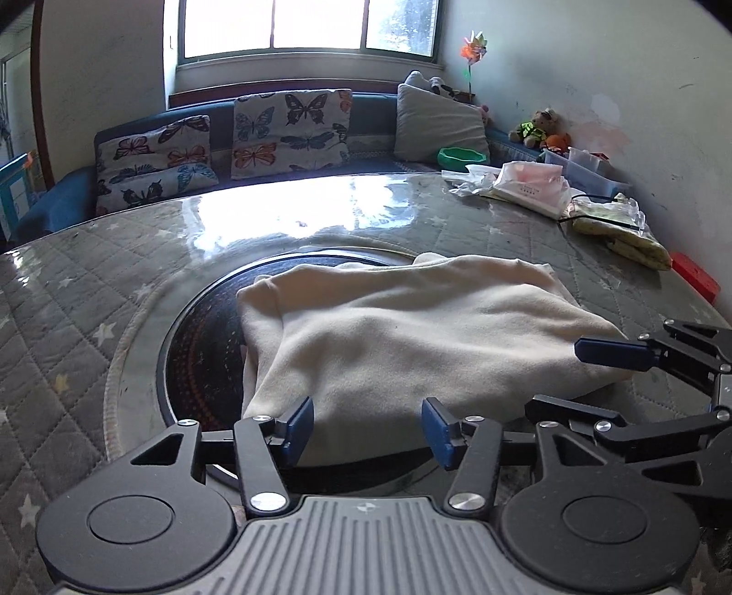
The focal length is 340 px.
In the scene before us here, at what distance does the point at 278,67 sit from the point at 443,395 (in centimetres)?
253.6

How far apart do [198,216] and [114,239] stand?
122 mm

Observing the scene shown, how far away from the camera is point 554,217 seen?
458 mm

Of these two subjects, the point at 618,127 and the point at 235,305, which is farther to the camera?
the point at 618,127

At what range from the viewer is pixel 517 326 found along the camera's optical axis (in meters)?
0.236

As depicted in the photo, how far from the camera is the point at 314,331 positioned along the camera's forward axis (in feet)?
0.684

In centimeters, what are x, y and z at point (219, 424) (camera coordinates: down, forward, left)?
(6.2, 18.4, 8.9)

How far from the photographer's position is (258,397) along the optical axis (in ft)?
0.548

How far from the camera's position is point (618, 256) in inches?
15.98

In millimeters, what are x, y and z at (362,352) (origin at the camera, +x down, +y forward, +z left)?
(18, 202, 4)

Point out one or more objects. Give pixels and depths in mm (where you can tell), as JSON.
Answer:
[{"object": "bright window", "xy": [305, 24]}, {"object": "blue sofa", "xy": [72, 196]}, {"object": "grey quilted counter", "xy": [69, 292]}, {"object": "folded cream fleece garment", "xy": [412, 330], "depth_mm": 224}, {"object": "round dark patterned inset", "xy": [201, 362], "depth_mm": 218}]

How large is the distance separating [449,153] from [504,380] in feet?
5.827

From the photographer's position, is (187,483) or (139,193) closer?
(187,483)

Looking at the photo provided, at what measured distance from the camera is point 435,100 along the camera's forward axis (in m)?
1.668

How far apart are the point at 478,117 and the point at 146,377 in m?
2.215

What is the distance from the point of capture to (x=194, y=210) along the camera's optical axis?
39.6 centimetres

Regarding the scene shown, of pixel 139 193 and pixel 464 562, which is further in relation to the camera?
pixel 139 193

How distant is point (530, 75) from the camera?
61.08 inches
